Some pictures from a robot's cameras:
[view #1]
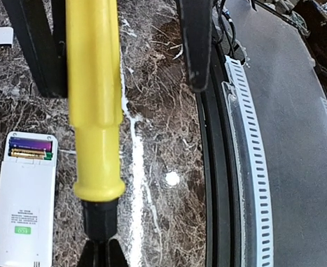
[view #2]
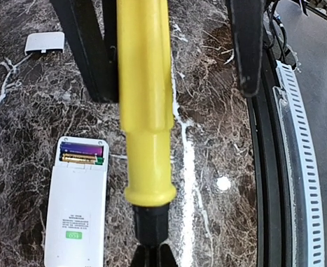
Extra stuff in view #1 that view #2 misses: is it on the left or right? right
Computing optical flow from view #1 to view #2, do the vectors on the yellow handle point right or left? right
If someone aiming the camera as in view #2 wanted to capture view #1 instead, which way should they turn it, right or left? right
